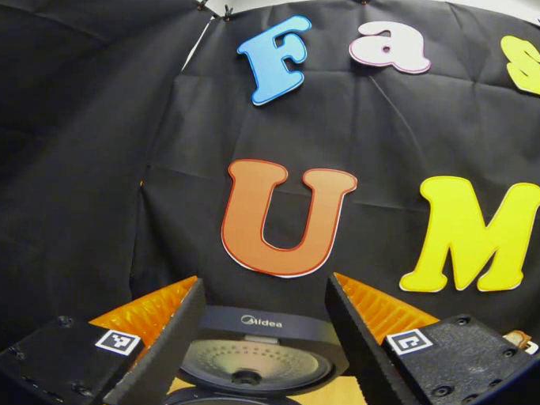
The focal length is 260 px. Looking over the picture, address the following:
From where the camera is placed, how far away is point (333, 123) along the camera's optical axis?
54.5 cm

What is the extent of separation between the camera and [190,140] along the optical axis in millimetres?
640

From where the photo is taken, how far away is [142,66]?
0.585 metres

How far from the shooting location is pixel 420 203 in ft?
1.452

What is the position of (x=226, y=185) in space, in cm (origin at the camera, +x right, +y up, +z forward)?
(-10.5, 4.5, 59.9)

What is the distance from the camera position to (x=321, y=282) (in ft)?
1.640

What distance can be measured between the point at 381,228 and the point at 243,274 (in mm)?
317

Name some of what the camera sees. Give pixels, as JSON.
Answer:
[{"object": "rice cooker", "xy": [234, 399]}]

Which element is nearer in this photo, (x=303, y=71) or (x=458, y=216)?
(x=458, y=216)

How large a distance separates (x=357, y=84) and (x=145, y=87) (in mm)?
606

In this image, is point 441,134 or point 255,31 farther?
point 255,31

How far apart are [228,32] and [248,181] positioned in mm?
668

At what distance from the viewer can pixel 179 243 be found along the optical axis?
60.0 centimetres

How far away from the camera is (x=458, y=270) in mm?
393

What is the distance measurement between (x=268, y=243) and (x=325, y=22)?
744mm

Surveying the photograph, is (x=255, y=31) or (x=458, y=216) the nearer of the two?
(x=458, y=216)

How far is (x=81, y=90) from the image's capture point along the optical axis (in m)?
0.470

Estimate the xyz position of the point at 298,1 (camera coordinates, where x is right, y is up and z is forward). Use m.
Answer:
(0.103, 0.821, 0.623)
